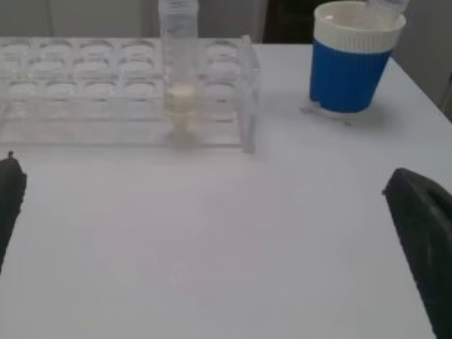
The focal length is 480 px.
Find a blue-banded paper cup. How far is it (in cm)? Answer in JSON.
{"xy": [352, 49], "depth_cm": 40.8}
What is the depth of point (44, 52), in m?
0.421
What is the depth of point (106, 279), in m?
0.304
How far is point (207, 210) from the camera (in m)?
0.355
